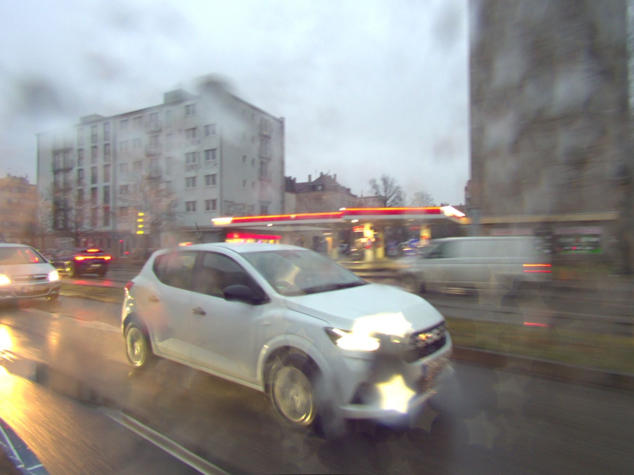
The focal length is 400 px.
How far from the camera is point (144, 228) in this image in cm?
3853

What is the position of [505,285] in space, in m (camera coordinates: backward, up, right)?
(-12.51, -1.47, 5.96)

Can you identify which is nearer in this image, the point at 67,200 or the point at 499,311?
the point at 499,311

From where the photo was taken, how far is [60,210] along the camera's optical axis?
4654cm

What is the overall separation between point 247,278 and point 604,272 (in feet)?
62.5

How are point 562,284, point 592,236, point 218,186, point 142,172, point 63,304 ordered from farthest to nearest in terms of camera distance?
point 142,172 > point 218,186 > point 592,236 > point 562,284 > point 63,304

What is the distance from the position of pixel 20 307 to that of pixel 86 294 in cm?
152

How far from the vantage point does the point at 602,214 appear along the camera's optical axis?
34252mm

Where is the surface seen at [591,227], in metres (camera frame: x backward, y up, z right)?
(-34.95, 0.91, 24.25)

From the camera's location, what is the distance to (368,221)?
34.9 metres

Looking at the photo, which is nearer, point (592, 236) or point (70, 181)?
point (592, 236)

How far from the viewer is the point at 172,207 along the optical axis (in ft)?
154

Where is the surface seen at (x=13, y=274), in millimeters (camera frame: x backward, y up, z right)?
(-10315, -940, -7930)

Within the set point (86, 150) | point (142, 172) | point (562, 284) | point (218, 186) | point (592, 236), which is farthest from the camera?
point (86, 150)

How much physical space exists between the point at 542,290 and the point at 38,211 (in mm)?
68581

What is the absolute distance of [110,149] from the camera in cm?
5234

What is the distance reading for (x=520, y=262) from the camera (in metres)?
12.3

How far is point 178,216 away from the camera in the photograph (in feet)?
153

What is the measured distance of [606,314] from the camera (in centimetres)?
837

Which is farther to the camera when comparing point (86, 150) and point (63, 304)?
point (86, 150)

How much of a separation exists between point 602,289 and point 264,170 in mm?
41136

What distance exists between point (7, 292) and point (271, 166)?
43.5 meters

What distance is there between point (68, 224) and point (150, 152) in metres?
18.6
